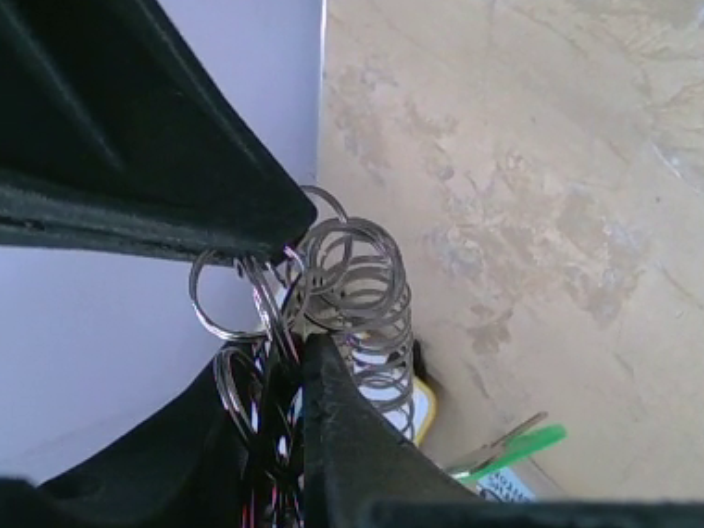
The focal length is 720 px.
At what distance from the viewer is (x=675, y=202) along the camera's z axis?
0.428 meters

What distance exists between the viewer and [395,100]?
63.6cm

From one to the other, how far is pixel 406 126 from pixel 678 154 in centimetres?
26.5

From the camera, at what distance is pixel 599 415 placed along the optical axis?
1.766 ft

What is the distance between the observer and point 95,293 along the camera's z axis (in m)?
0.806

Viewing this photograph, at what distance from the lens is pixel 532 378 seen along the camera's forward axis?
59.1 cm

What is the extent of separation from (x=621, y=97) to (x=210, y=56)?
0.427 meters

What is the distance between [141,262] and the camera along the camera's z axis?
815mm

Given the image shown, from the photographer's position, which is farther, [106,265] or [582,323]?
[106,265]

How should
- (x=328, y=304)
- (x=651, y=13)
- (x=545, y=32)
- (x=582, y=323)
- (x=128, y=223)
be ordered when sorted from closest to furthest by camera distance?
1. (x=128, y=223)
2. (x=328, y=304)
3. (x=651, y=13)
4. (x=545, y=32)
5. (x=582, y=323)

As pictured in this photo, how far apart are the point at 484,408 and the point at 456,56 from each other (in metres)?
0.312

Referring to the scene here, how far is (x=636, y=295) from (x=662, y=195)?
0.074 metres

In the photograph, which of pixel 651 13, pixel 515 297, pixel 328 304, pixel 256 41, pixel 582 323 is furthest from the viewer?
pixel 256 41

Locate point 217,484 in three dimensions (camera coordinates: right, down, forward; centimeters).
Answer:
(-1.5, 2.4, 7.9)

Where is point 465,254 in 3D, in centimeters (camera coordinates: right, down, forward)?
(9.6, -0.8, 61.8)

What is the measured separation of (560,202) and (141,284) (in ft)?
1.685

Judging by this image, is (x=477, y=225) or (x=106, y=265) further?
(x=106, y=265)

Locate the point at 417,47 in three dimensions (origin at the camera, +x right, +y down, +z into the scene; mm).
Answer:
(54, -178, 588)

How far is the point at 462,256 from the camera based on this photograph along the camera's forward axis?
621 mm

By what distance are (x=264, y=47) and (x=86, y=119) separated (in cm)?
64.5

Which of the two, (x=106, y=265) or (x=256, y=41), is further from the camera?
(x=106, y=265)

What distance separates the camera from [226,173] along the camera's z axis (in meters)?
0.133

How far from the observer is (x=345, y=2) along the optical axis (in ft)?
2.156
